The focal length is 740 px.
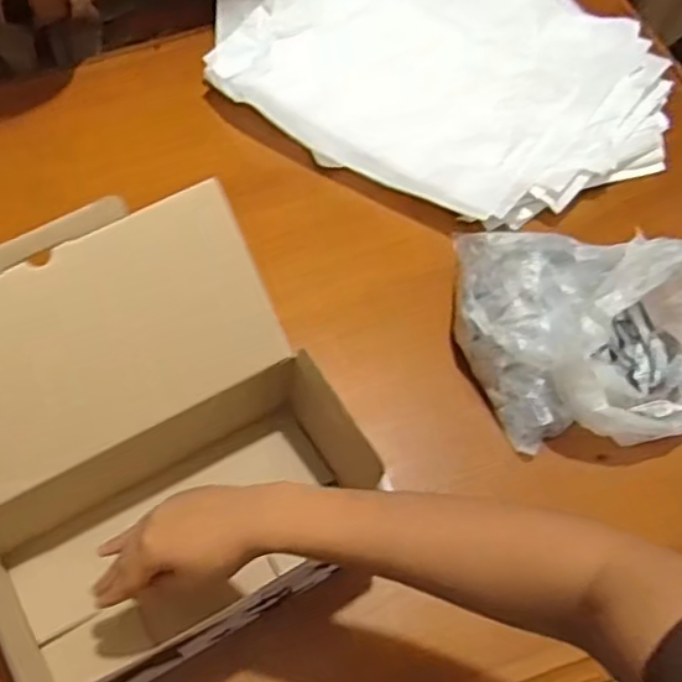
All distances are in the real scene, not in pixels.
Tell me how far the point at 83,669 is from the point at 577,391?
17.53 inches

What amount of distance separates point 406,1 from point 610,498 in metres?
0.580

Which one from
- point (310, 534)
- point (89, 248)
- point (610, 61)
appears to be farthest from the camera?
point (610, 61)

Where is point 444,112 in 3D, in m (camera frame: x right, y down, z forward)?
(0.099, -0.234, 0.831)

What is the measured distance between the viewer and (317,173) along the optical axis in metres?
0.788

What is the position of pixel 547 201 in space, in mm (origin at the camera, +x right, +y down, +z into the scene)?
(186, -126, 758)

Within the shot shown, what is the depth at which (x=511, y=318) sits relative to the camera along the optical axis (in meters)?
0.645

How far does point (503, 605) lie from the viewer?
392 millimetres

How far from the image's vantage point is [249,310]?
0.553 meters

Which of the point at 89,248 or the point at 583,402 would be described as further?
the point at 583,402

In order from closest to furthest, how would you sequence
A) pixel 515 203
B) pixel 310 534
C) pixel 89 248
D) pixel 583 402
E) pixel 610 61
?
pixel 310 534 → pixel 89 248 → pixel 583 402 → pixel 515 203 → pixel 610 61

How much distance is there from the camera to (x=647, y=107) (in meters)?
0.847

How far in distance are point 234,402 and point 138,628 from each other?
19.5cm

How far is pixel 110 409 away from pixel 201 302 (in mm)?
104

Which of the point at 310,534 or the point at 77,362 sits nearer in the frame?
the point at 310,534

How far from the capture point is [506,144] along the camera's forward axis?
0.791 metres

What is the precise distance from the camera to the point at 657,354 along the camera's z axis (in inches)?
27.31

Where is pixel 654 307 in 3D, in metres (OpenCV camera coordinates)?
(0.262, -0.023, 0.699)

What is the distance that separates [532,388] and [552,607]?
287 millimetres

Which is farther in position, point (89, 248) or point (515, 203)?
point (515, 203)

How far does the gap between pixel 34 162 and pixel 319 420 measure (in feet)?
1.427

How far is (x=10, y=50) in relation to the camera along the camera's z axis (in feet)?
2.800

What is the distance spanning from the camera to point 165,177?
777 millimetres
